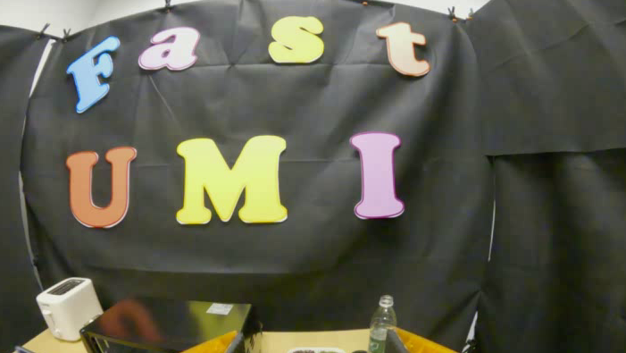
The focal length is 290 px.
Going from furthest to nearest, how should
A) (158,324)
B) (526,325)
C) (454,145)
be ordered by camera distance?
(454,145) > (526,325) > (158,324)

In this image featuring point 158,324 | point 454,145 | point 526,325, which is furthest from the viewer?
point 454,145

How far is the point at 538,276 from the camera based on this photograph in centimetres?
59.2

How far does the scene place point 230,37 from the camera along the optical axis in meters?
0.906

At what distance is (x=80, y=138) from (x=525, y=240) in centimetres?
155.0

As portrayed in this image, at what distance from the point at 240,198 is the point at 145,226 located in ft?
1.090

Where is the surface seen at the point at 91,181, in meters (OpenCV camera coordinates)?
(-0.759, -0.017, 0.757)

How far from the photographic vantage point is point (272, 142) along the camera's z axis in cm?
87.5

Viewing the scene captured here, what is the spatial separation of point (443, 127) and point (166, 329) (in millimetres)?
1043

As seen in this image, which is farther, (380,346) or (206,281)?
(206,281)

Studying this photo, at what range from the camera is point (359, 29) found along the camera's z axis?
976 millimetres

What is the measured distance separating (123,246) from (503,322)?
131.5cm

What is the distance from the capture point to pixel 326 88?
0.920 meters

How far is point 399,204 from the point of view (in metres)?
0.853

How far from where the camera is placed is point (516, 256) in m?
0.702

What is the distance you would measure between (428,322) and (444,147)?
2.317ft

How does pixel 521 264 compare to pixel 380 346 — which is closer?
pixel 380 346

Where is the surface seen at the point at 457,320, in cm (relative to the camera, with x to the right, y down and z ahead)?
(55.6, 58.9, 83.6)

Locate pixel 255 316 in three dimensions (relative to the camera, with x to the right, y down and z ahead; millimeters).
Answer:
(-139, 375, 592)

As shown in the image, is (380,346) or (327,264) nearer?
(380,346)

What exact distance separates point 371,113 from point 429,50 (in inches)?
17.50

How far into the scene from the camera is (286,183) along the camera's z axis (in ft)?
2.811

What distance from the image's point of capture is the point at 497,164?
82.7 cm
